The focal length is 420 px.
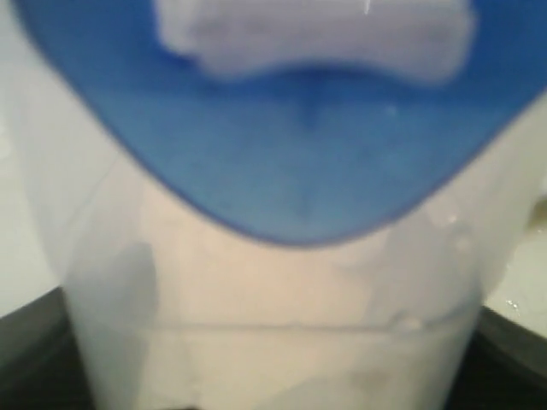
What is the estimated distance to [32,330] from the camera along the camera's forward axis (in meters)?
0.074

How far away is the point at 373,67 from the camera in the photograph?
0.266 meters

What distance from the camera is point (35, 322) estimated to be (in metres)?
0.076

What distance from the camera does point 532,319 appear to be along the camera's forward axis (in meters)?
0.138

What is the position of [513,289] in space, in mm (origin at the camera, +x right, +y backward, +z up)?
(85, -149, -36)

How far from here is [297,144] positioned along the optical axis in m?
0.253

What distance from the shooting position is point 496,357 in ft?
0.255

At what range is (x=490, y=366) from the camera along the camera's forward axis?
0.080m

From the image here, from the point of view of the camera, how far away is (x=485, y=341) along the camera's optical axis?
0.081 meters

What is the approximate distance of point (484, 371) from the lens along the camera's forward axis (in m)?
0.082
